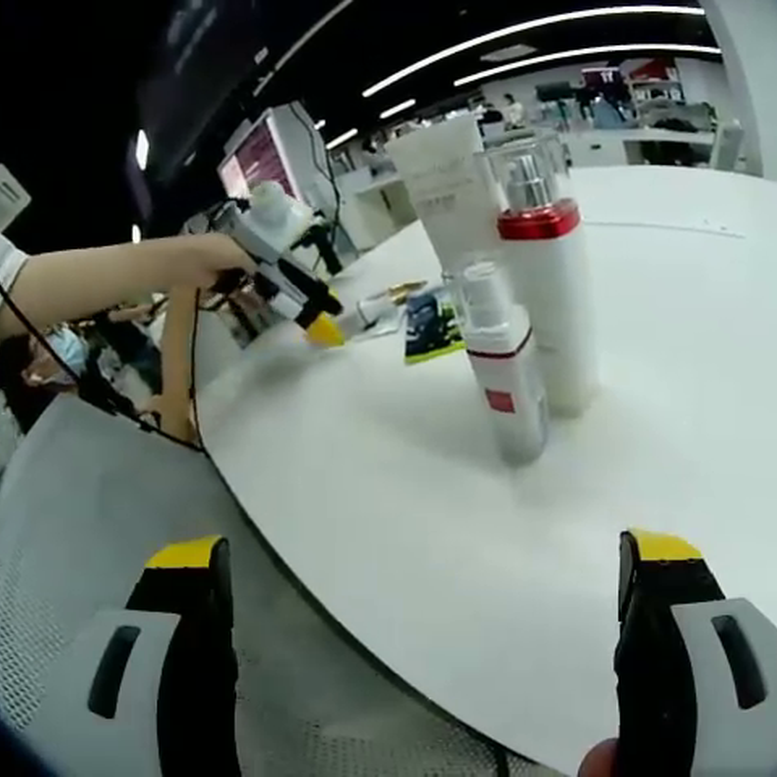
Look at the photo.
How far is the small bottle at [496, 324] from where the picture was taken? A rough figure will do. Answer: Looks like 15 centimeters.
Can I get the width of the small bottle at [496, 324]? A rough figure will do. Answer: It's about 3 centimeters across.
